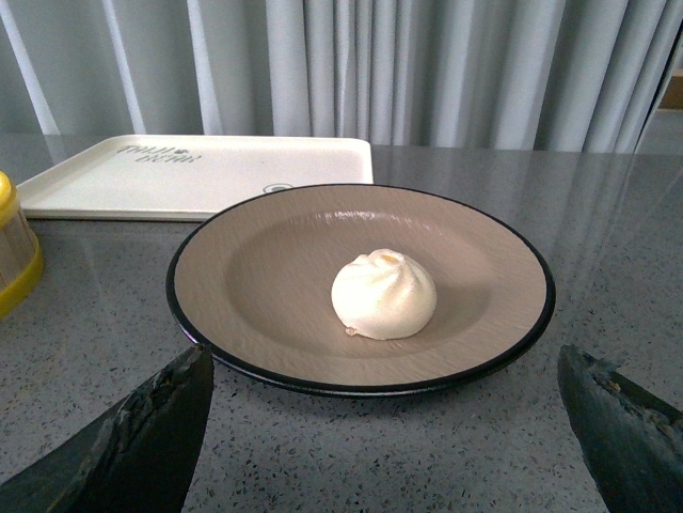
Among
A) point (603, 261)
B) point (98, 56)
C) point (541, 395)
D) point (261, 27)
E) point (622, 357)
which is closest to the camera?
point (541, 395)

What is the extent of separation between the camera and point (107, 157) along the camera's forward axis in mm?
584

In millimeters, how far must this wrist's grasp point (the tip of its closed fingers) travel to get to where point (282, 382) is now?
84

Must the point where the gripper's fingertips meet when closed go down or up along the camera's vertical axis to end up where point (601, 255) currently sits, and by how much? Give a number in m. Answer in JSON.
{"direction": "up", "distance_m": 0.027}

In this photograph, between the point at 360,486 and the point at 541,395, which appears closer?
the point at 360,486

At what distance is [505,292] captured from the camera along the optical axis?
242 millimetres

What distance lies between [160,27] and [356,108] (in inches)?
12.18

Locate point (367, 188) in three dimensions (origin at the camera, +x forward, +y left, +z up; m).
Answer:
(0.349, -0.021, 0.060)

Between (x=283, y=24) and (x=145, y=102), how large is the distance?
0.25m

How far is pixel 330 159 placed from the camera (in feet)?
1.89

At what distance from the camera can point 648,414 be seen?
7.3cm

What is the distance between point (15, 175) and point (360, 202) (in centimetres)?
46.6

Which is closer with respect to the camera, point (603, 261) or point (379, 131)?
point (603, 261)

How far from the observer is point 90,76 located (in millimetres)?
672

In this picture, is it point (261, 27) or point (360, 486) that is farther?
point (261, 27)

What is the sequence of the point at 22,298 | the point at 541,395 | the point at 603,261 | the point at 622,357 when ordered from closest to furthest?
the point at 541,395 → the point at 622,357 → the point at 22,298 → the point at 603,261

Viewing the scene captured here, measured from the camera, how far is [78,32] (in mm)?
637

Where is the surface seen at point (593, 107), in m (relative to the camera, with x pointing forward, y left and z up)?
(0.607, -0.363, 0.222)

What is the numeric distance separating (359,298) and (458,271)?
0.09 meters

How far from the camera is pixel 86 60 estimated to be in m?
0.66

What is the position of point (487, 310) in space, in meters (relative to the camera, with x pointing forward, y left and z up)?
(0.234, -0.080, -0.027)

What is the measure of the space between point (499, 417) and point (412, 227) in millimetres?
158

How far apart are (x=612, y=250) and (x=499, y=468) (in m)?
0.27

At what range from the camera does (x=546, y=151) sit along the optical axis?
0.64 meters

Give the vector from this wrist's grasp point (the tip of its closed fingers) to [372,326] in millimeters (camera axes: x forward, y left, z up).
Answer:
(135, -9, -13)

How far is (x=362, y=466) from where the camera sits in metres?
0.19

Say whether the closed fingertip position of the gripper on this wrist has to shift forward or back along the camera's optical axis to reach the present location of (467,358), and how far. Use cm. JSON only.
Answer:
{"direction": "forward", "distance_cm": 9.1}
